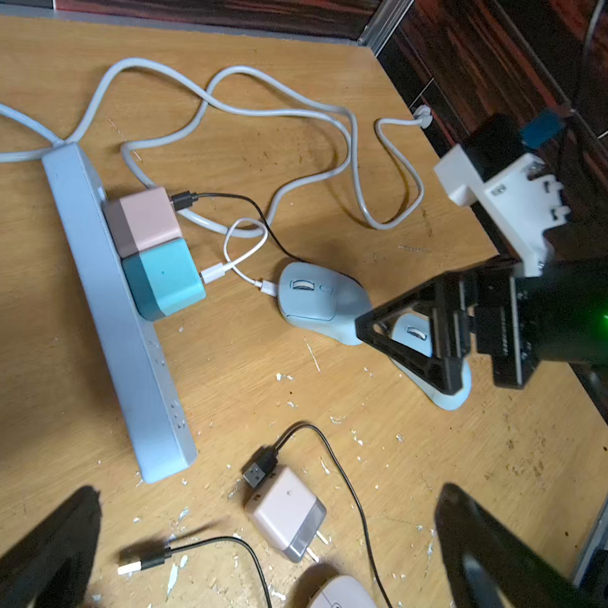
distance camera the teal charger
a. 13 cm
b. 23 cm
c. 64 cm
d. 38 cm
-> b. 23 cm
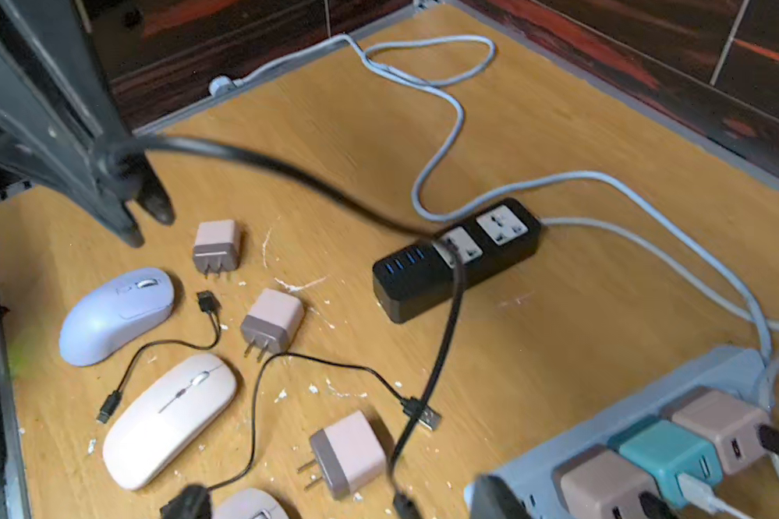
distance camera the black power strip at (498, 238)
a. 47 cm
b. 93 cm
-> a. 47 cm
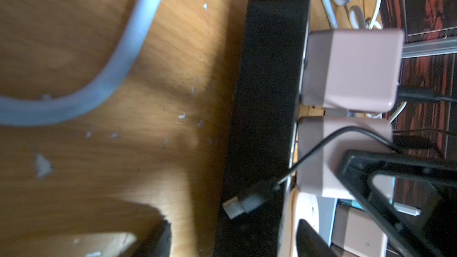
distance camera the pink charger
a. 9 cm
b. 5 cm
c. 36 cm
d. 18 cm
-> a. 9 cm
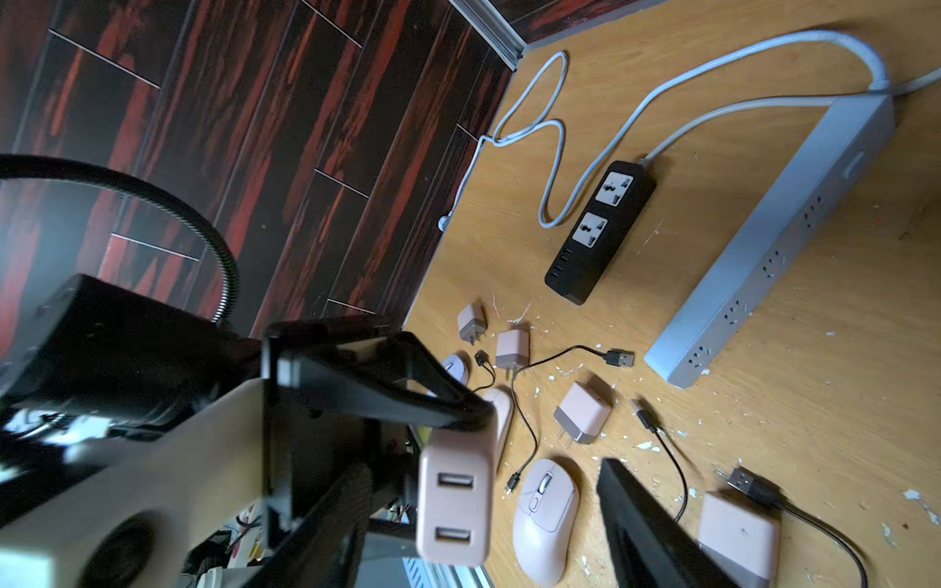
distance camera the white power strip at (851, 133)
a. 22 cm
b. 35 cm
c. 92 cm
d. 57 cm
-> a. 22 cm
